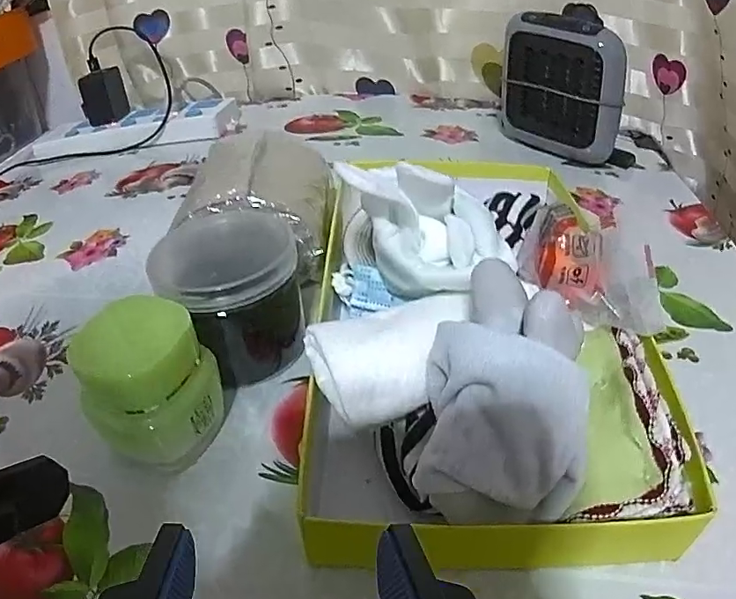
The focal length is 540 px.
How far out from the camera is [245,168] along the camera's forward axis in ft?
0.976

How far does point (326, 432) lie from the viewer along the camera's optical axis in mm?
221

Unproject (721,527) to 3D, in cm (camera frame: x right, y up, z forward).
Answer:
(15.8, -8.6, 18.3)

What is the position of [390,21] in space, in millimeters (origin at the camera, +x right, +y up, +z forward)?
(37, 324, 570)

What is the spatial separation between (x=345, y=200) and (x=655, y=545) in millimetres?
204

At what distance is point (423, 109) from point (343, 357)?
18.90 inches

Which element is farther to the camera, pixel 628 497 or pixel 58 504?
pixel 628 497

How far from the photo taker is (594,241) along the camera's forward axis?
0.253 meters

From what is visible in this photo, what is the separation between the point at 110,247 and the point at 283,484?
257mm

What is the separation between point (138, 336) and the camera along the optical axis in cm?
19.4

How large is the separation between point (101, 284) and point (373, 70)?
1.423 ft

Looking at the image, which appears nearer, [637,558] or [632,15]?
[637,558]

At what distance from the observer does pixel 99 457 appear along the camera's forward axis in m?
0.219

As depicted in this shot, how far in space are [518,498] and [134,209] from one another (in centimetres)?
38.4

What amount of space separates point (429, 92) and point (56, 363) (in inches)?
20.60

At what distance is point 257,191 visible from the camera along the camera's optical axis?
27.9cm

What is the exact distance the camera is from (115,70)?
561 mm

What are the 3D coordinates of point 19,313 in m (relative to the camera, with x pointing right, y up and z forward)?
(-0.236, 0.000, 0.316)

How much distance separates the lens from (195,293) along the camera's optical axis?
8.55 inches

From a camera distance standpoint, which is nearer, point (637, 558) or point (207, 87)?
point (637, 558)

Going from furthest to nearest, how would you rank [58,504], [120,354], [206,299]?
[206,299] > [120,354] > [58,504]

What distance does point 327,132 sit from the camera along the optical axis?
0.539m

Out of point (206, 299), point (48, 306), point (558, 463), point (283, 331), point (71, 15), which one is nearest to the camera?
point (558, 463)
